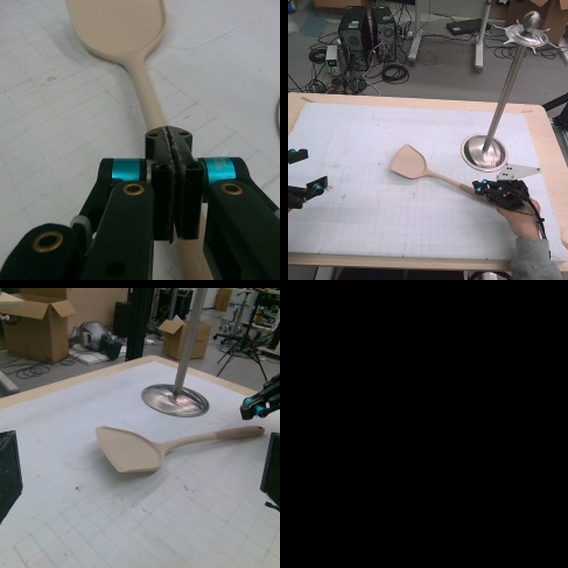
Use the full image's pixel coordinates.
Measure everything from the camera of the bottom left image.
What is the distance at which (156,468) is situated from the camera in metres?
0.366

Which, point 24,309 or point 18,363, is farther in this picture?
point 18,363

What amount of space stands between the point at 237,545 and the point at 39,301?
2.582 m

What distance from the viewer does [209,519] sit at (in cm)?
31.7

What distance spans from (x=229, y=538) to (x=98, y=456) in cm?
20.2

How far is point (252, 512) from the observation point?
339mm

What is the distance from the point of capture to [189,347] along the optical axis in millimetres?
508

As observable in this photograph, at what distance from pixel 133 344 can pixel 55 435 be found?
161.4 centimetres

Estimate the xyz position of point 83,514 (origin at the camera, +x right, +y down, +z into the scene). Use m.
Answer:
(-0.067, 0.102, 0.292)

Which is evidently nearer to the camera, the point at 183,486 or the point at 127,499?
the point at 127,499

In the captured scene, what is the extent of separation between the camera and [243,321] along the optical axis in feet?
12.651

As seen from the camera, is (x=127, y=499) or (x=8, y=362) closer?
(x=127, y=499)

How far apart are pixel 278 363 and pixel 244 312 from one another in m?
1.029

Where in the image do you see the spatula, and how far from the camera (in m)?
(128, 450), 0.373 m

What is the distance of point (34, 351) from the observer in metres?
2.324

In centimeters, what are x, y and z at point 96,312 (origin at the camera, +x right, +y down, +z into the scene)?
(-55.8, -146.7, 314.9)

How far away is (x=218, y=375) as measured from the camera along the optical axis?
8.786 feet

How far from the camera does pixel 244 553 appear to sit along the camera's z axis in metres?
0.287
